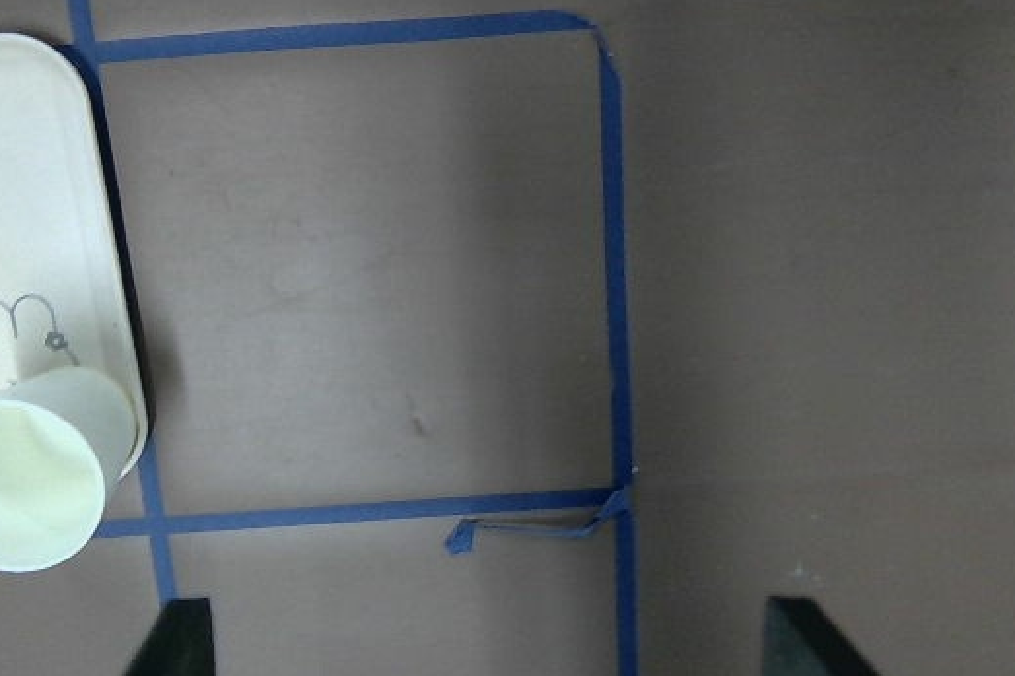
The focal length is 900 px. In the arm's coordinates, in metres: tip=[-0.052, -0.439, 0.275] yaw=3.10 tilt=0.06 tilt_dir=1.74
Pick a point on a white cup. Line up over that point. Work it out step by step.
White cup: at (18, 473)
Where the gripper would land: (449, 314)
Gap right in the picture ≈ -0.208 m
Gap up in the picture ≈ -0.069 m
Picture right, in the arm's axes = (cos(yaw), sin(yaw)) = (cos(3.10), sin(3.10)) = (-0.999, 0.042)
Picture up, in the arm's axes = (-sin(yaw), cos(yaw)) = (-0.042, -0.999)
Move = gap right * picture right + gap up * picture up = -0.208 * (-0.999, 0.042) + (-0.069) * (-0.042, -0.999) = (0.211, 0.060) m
Target = tip + move = (-0.052, -0.439) + (0.211, 0.060) = (0.159, -0.379) m
Length of the move = sqrt(0.211^2 + 0.060^2) = 0.219 m
Lined up before the move (within 0.02 m)? 0.219 >= 0.02, so no
